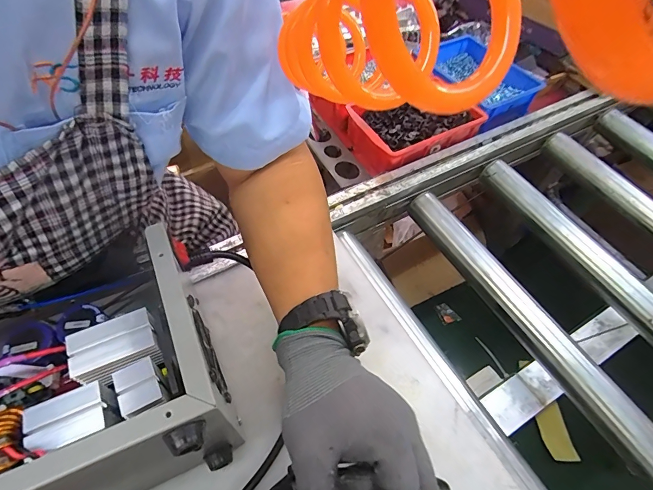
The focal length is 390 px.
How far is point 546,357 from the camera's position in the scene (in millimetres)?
470

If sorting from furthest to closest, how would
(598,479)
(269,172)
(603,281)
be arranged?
(598,479) → (603,281) → (269,172)

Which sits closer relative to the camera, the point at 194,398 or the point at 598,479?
the point at 194,398

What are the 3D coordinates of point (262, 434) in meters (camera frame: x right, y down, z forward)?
(-0.063, 0.185, 0.377)

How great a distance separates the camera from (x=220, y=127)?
0.318m

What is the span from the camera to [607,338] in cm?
70.8

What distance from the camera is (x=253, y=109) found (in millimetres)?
309

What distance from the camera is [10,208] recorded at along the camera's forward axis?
9.02 inches

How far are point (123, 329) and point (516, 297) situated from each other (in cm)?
44.8

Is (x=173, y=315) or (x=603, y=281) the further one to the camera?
(x=603, y=281)

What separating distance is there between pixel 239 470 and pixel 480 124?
574 millimetres

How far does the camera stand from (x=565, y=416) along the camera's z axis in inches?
42.41

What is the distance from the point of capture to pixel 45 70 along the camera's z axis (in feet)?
0.665

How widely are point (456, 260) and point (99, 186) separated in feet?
1.451

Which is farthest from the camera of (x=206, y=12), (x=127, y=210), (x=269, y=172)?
(x=269, y=172)

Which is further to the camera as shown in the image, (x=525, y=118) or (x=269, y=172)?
(x=525, y=118)

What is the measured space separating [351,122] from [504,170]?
257 mm

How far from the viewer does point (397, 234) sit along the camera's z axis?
116.6 centimetres

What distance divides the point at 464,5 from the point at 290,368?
2.921ft

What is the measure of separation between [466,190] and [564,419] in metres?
0.698

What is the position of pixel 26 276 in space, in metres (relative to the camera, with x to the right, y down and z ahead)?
(-0.232, 0.024, 0.299)

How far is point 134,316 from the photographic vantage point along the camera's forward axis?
284 mm

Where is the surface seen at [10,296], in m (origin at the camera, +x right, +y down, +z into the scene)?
(-0.254, 0.041, 0.311)
